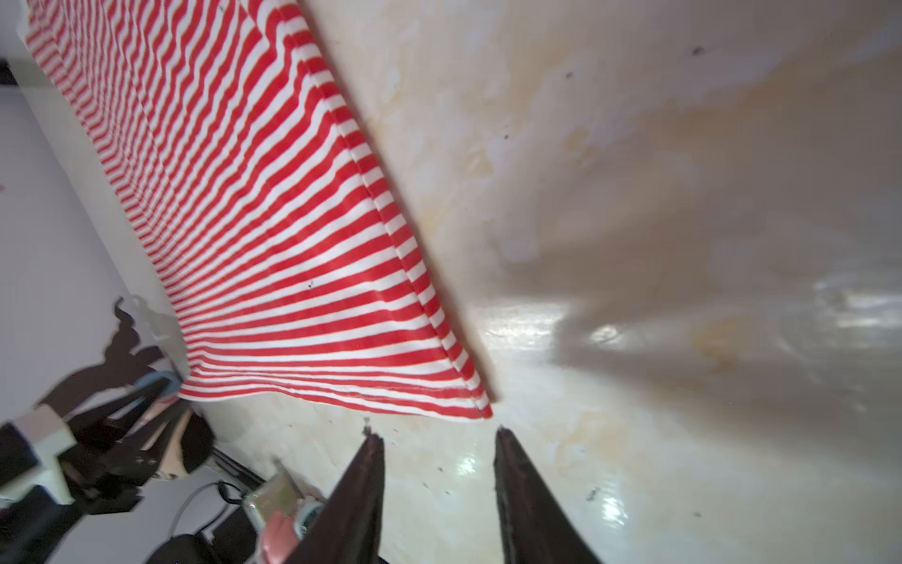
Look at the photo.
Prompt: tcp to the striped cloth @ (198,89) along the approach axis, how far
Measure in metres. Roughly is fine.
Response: 0.13

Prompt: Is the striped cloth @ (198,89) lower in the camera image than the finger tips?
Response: no

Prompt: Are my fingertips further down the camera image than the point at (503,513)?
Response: no

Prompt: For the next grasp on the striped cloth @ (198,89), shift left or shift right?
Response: left

